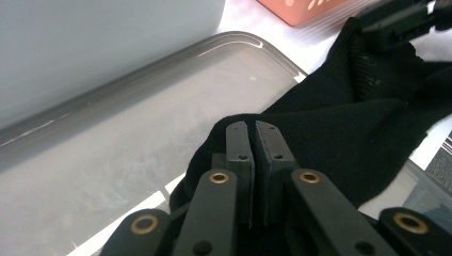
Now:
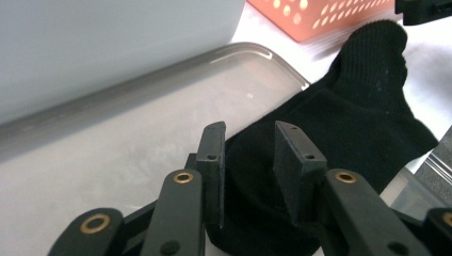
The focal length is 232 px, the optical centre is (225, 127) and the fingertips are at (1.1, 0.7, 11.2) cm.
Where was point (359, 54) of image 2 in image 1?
[356, 43]
